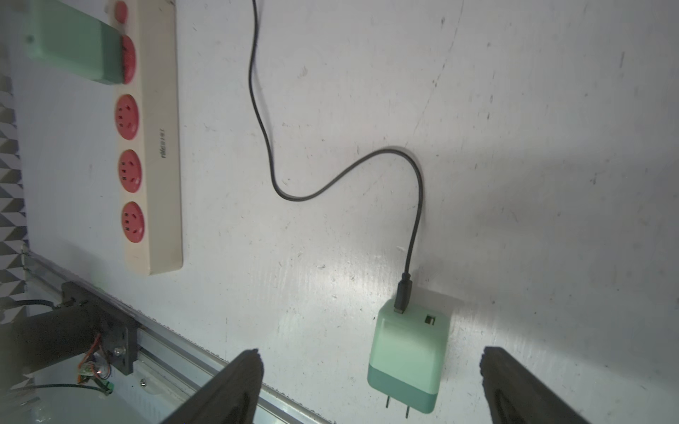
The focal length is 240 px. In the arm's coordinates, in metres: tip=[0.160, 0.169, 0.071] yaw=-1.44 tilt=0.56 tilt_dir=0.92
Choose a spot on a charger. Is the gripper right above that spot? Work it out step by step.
Charger: pixel (406, 355)
Going straight down, the gripper lands at: (391, 315)
Offset right in the picture ≈ 0.009 m
Offset up in the picture ≈ -0.017 m
Picture right, in the arm's axes = (cos(yaw), sin(yaw)) = (cos(-1.44), sin(-1.44)) = (0.130, -0.991)
Picture up, in the arm's axes = (-sin(yaw), cos(yaw)) = (0.991, 0.130)
Move = offset right · picture right + offset up · picture up = 0.009 · (0.130, -0.991) + (-0.017) · (0.991, 0.130) = (-0.016, -0.011) m
Goal = tip + move = (0.160, 0.169) + (-0.016, -0.011) = (0.144, 0.158) m
Length of the move = √((-0.016)² + (-0.011)²) = 0.019 m
Lined up (within 0.02 m)? 0.019 < 0.02, so yes
